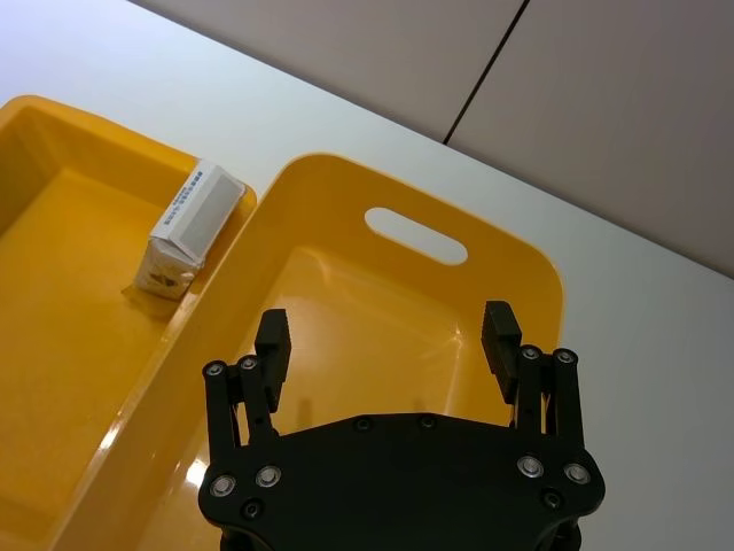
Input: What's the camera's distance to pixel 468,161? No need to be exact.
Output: 50 centimetres
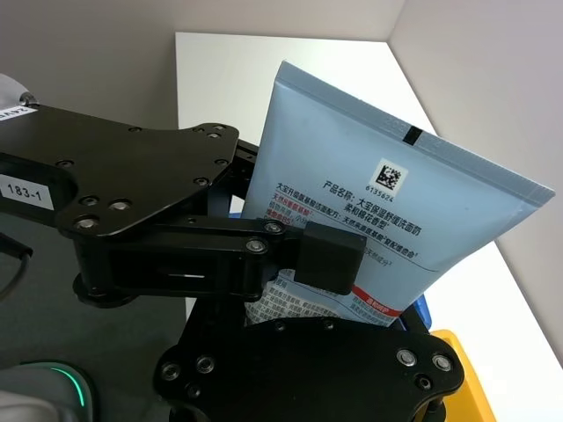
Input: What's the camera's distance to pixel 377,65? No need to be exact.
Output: 72 centimetres
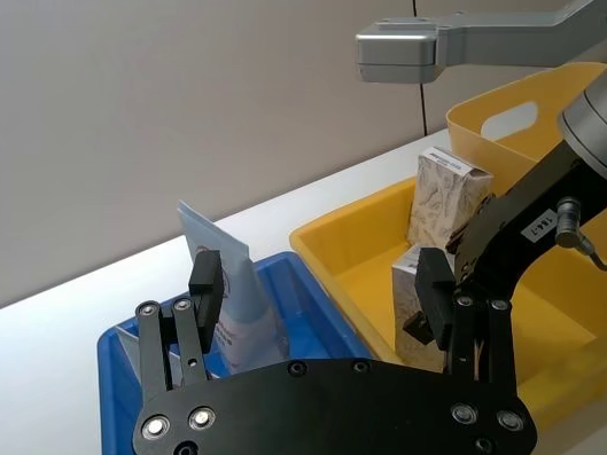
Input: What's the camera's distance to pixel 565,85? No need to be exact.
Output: 53 centimetres
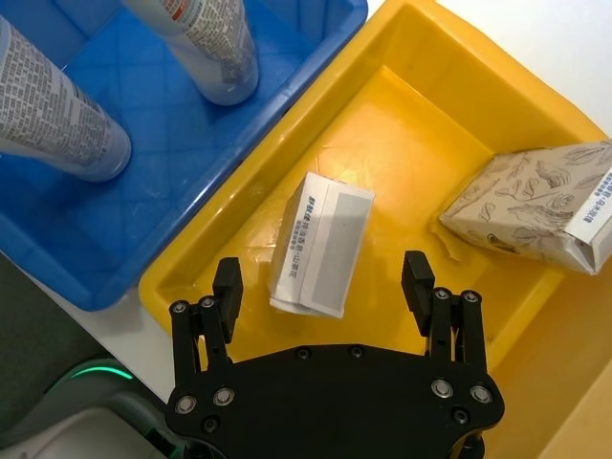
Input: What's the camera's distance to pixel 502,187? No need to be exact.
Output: 23 centimetres
